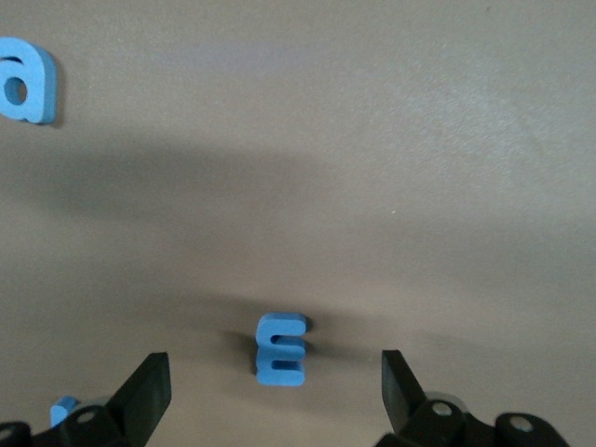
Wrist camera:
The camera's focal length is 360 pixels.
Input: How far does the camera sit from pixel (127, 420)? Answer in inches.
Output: 4.4 inches.
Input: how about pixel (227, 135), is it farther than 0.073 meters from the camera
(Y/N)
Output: Y.
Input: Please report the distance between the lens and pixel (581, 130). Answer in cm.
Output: 15.9 centimeters.
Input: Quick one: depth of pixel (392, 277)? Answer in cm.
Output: 17.5 centimeters.
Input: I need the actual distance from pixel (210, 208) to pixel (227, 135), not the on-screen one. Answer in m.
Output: 0.035 meters.
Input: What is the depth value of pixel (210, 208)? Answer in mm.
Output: 170 millimeters.
